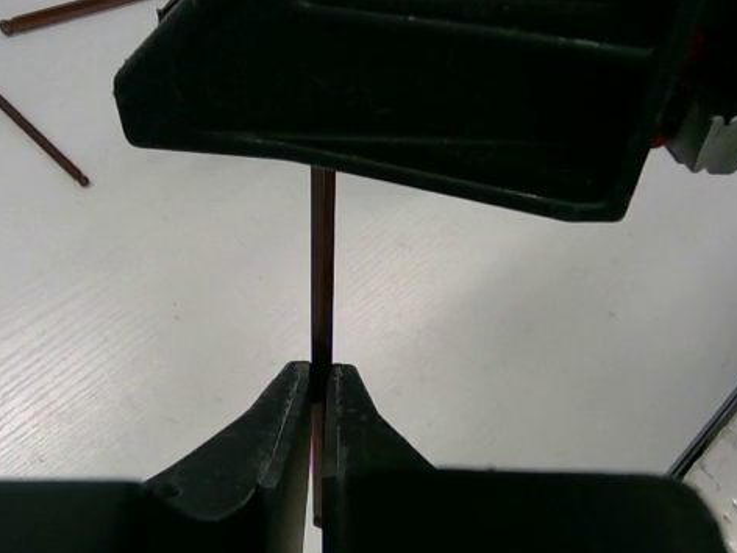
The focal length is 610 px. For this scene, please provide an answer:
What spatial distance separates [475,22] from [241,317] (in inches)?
11.15

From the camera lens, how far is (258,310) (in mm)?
351

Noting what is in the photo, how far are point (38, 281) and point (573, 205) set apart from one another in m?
0.316

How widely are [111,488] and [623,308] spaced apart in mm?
417

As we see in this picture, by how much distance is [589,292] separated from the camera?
0.410m

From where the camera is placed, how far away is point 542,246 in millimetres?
413

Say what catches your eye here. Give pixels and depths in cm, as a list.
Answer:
- thin dark hex key [323, 269]: 13.0 cm

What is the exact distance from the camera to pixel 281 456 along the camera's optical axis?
0.094 meters

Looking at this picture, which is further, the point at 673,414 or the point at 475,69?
the point at 673,414

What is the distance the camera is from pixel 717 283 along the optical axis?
1.438ft

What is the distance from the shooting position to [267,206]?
0.375 meters

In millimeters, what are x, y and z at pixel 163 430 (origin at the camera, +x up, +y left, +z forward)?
(-82, 109, 316)

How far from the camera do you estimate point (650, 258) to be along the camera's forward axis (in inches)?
17.00

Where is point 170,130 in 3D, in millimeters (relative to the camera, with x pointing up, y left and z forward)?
(23, 31, 95)

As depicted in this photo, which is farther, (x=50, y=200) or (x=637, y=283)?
(x=637, y=283)

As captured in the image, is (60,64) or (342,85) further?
(60,64)

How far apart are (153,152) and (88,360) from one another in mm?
132

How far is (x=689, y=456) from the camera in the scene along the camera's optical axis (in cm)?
38.8
